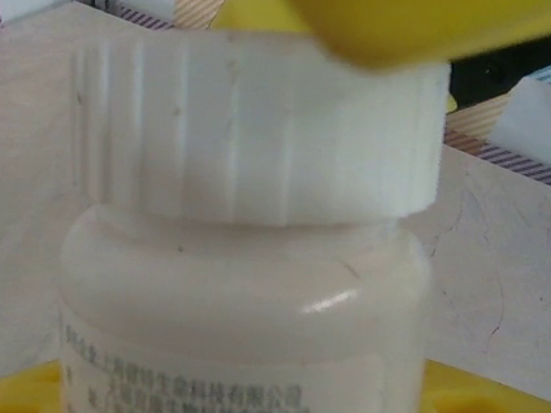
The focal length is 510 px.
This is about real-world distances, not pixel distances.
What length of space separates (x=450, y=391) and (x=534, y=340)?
36.1 centimetres

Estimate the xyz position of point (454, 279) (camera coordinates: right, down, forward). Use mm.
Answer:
(138, 57, 417)

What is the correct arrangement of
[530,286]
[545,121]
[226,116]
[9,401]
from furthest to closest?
[545,121] → [530,286] → [9,401] → [226,116]

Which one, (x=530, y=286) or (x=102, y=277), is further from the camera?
(x=530, y=286)

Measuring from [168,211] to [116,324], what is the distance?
12 millimetres

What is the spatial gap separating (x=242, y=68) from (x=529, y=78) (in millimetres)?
606

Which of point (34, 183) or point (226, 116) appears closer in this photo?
point (226, 116)

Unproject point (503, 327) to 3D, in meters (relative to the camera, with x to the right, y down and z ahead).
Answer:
(0.164, 0.087, 0.390)

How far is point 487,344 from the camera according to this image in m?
0.375

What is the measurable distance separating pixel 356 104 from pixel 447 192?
19.02 inches

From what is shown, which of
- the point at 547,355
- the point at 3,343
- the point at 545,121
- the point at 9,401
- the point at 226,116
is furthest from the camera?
the point at 545,121

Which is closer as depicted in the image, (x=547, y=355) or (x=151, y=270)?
(x=151, y=270)

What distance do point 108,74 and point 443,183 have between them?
50.2cm

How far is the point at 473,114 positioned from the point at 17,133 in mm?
496

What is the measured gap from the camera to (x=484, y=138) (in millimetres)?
623

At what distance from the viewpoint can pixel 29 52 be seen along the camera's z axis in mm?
540

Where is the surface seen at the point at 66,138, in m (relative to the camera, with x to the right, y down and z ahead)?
(-0.188, -0.062, 0.442)

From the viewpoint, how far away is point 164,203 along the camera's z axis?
0.049m

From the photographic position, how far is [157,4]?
0.696m

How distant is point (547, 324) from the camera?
404mm

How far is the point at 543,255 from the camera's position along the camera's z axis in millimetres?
465

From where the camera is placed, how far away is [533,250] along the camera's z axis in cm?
46.8

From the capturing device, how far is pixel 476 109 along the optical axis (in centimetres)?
60.9
